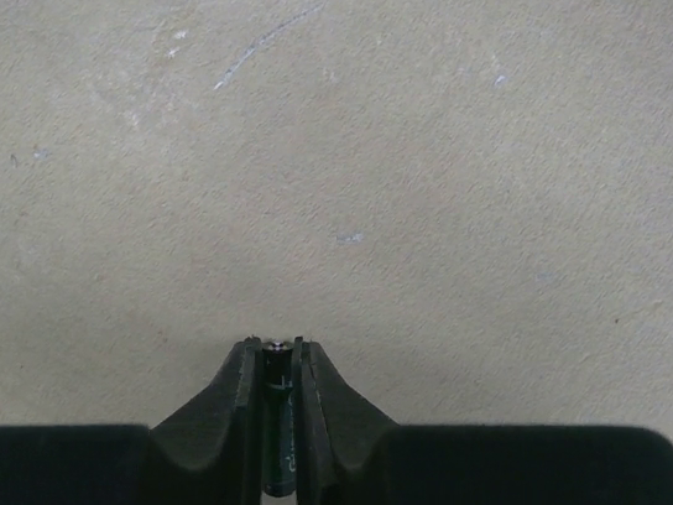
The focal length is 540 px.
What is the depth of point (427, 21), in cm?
14.5
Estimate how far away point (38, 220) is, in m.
0.15
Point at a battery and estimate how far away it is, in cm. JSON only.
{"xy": [278, 415], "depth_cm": 13.3}
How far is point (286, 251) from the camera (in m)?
0.15
